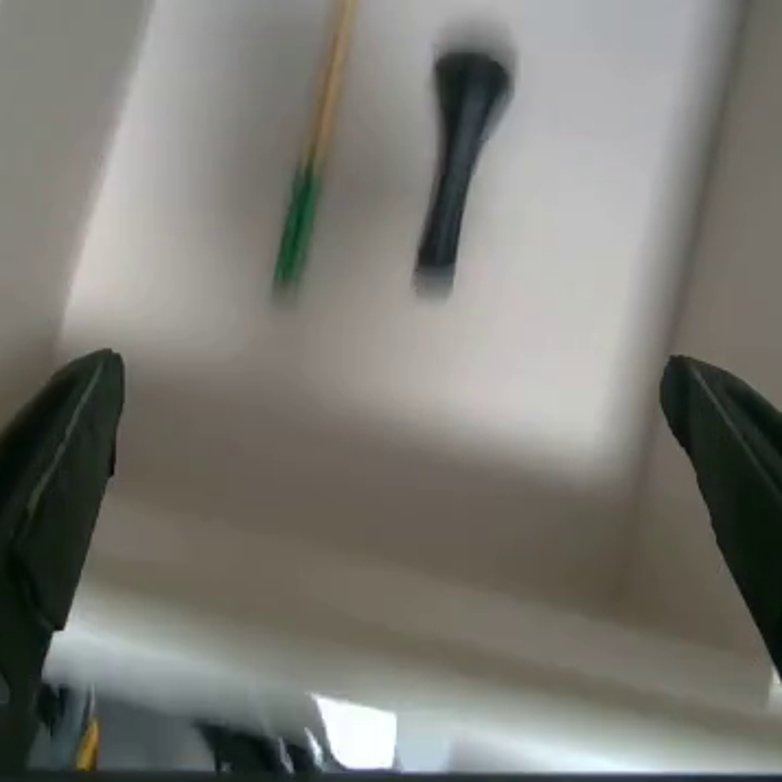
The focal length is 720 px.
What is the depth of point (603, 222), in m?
0.413
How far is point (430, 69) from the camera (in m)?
0.406
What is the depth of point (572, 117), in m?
0.408
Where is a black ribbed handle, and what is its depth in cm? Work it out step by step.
Location: (472, 79)
Edge pixels: (457, 257), (475, 52)
Size in the image = sqrt((475 - 457)^2 + (257 - 52)^2) = 206 px
Real size ≈ 11.2 cm
Distance from the camera = focal length * real size / size in the image = 720 * 11.2 / 206 = 39.1 cm
